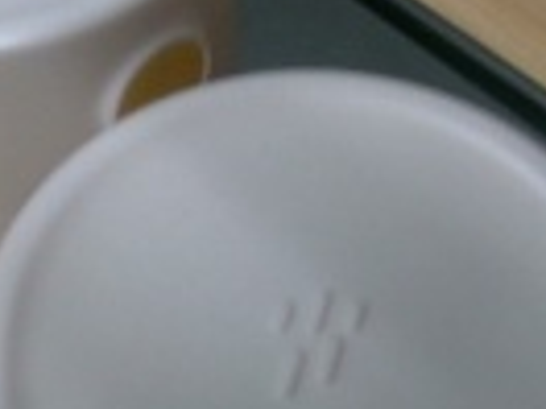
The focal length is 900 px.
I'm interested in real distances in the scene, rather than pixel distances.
Question: What's the straight distance from the spot at (448,311) over to the spot at (184,183)?
Answer: 3.1 cm

Question: Could you estimate how far the spot at (179,68) is from the camera?
Answer: 11.0 cm

Question: What's the range from the camera to the spot at (229,353)?
Answer: 6.3 cm

Question: Along the viewing direction, how far away is the spot at (403,97)?
Answer: 7.7 cm

